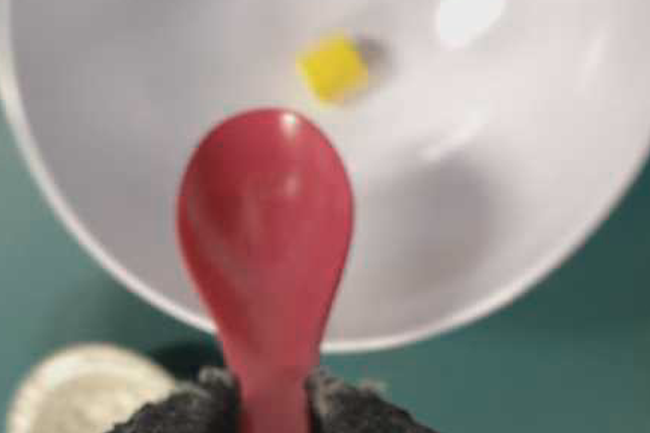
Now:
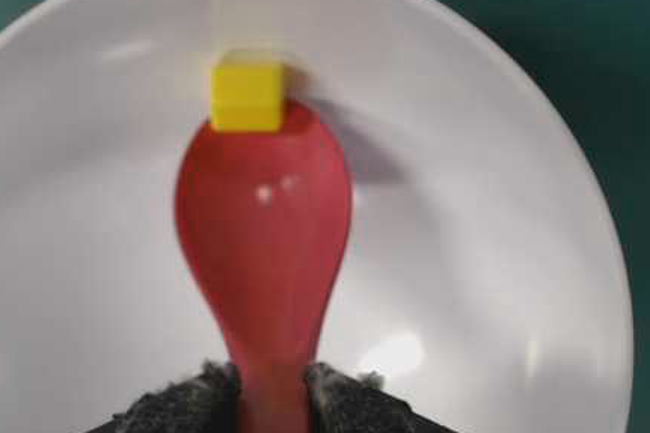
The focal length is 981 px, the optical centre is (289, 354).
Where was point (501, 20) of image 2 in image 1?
out of view
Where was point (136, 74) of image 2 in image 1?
out of view
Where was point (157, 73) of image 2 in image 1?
out of view
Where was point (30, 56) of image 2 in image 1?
out of view
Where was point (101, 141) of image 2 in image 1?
out of view
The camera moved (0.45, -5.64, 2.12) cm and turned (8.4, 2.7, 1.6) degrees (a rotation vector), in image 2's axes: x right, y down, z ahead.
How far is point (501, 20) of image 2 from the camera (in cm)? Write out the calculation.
Match in image 1: out of view, so can't triangulate
Depth by eye: about 25.2 cm
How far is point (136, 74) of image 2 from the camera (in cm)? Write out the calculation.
Match in image 1: out of view, so can't triangulate
Depth by eye: about 23.2 cm
